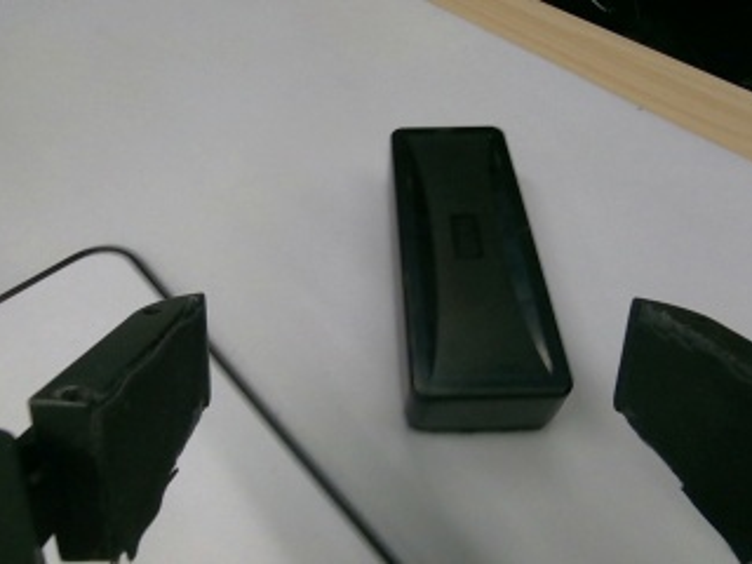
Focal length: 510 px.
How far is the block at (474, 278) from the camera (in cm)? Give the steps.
Real size ~ 4.6 cm
Edge pixels: (402, 282), (540, 275)
Size in pixels = sqrt((540 - 402)**2 + (282 - 275)**2) = 138 px
Depth = focal length * real size / size in pixels = 510 * 4.6 / 138 = 17.0 cm
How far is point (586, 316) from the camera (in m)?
0.195
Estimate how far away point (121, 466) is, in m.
0.064
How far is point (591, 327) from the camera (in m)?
0.192
